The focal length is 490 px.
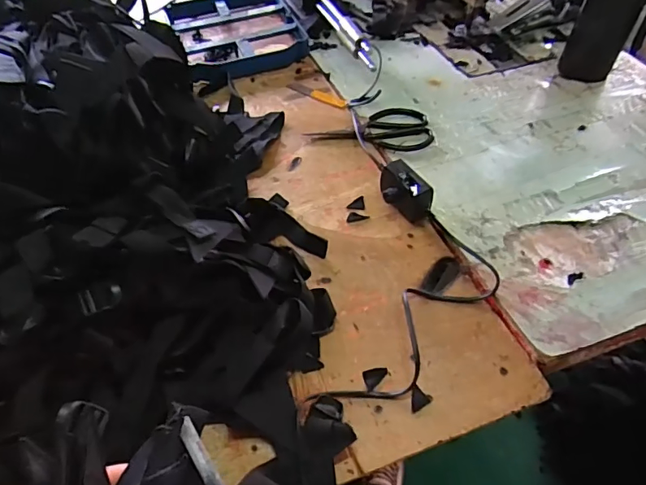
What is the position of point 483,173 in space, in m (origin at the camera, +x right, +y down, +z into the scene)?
(0.207, -0.089, 0.645)

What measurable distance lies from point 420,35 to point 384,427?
2.255ft

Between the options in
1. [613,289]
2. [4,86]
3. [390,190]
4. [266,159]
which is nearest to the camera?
[4,86]

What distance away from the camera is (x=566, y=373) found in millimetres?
1076

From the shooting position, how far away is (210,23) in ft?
2.92

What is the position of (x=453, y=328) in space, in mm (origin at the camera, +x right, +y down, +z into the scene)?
(135, 89, 516)

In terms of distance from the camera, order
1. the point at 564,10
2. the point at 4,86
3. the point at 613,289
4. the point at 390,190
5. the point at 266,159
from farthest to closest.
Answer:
the point at 564,10 > the point at 266,159 > the point at 390,190 > the point at 613,289 > the point at 4,86

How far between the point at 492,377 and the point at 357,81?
505 millimetres

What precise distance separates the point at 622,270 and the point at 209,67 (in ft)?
2.06

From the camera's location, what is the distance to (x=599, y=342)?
49.1 cm

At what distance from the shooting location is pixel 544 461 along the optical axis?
41.79 inches

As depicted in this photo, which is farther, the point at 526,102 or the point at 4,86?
the point at 526,102

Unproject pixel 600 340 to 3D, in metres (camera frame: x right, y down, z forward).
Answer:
(0.269, 0.095, 0.490)

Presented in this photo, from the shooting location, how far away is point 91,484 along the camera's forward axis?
27.4 cm

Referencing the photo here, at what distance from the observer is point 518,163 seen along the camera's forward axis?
2.160 feet

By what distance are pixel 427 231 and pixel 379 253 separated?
0.07 metres

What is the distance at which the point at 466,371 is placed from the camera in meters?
0.49

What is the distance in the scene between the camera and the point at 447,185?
0.63 meters

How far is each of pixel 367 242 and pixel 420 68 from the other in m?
0.37

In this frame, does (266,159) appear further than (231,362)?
Yes

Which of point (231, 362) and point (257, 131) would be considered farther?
point (257, 131)

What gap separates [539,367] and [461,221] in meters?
0.19

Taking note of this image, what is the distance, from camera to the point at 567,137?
68.8 centimetres
